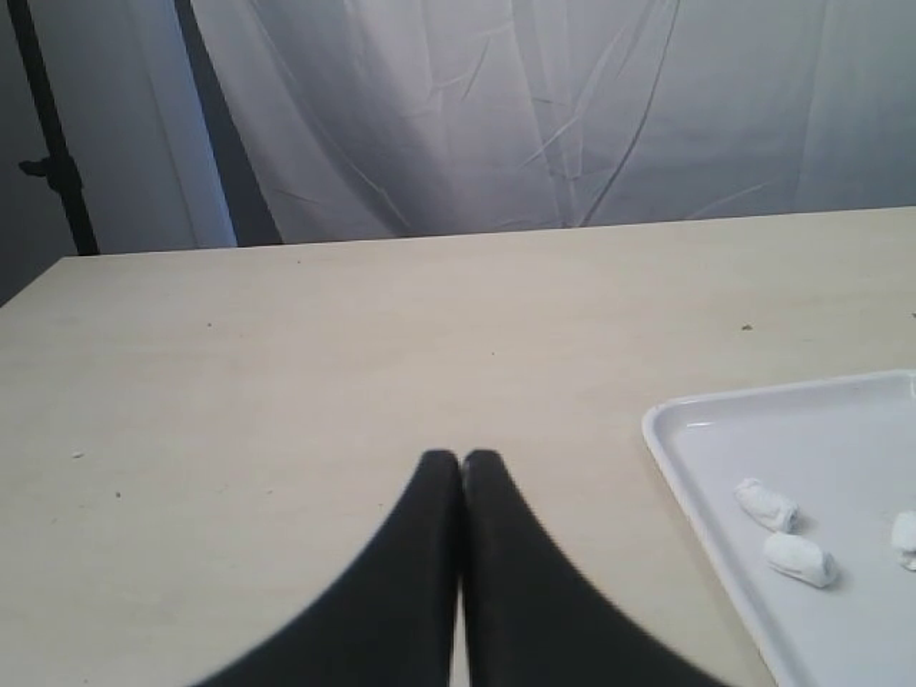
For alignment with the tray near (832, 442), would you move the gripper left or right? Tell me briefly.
Confirmed: right.
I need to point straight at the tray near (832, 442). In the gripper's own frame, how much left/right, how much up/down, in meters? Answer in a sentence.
The gripper should go 0.204 m to the right and 0.132 m down.
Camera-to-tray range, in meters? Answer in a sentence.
It's roughly 0.389 m from the lens.
